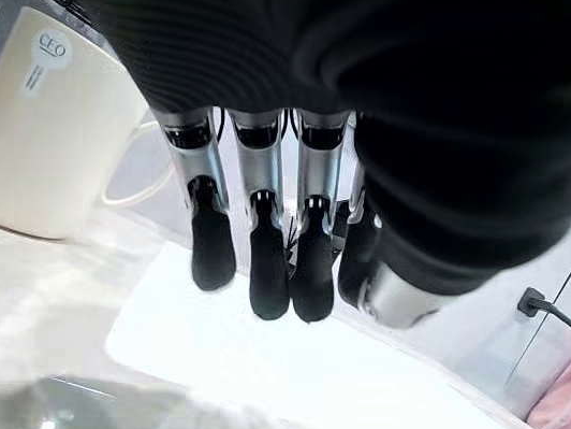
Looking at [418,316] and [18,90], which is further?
[18,90]

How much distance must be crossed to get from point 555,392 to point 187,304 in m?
0.966

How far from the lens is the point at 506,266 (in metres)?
0.061

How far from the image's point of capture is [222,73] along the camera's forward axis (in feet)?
0.242

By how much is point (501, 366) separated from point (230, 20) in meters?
0.942

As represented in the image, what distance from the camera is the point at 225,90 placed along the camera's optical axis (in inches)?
3.10

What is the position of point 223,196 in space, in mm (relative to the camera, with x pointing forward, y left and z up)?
(137, 25, 7)

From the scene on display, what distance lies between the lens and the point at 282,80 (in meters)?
0.073

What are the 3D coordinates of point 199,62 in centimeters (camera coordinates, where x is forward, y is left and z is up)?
(7.2, 1.7, 3.0)

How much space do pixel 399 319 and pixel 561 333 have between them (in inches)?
38.18

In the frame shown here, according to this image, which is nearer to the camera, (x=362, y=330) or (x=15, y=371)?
(x=15, y=371)

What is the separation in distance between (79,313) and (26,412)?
68mm

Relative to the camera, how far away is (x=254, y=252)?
12.7 cm

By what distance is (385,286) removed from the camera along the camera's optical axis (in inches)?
3.87

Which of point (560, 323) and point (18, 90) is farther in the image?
point (560, 323)

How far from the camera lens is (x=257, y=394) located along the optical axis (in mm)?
169

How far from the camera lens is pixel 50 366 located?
0.384ft
